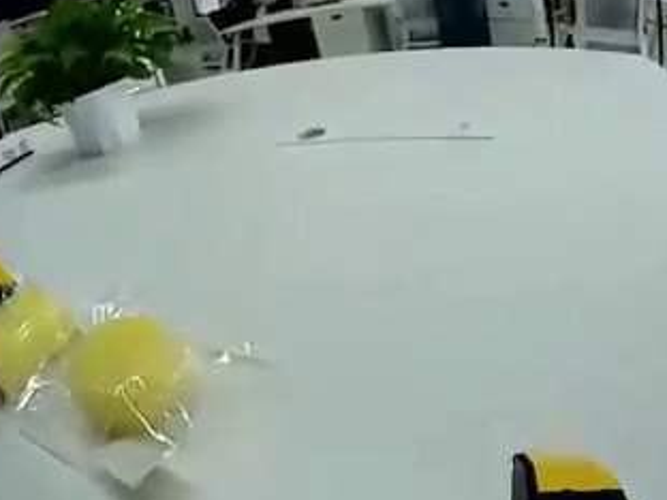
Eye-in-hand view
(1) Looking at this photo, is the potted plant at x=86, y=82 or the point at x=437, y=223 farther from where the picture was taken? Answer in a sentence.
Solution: Between the potted plant at x=86, y=82 and the point at x=437, y=223, the more distant from the lens is the potted plant at x=86, y=82.
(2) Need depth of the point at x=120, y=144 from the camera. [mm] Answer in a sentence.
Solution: The point at x=120, y=144 lies at roughly 795 millimetres from the camera.
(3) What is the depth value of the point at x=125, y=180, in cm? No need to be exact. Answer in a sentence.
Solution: In camera coordinates, the point at x=125, y=180 has a depth of 63 centimetres.
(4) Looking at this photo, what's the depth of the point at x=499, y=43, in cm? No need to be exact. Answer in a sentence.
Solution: In camera coordinates, the point at x=499, y=43 has a depth of 272 centimetres.
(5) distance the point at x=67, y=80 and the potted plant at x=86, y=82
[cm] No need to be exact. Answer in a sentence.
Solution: The Euclidean distance from the point at x=67, y=80 to the potted plant at x=86, y=82 measures 4 centimetres.
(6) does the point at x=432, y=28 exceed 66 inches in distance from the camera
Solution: yep
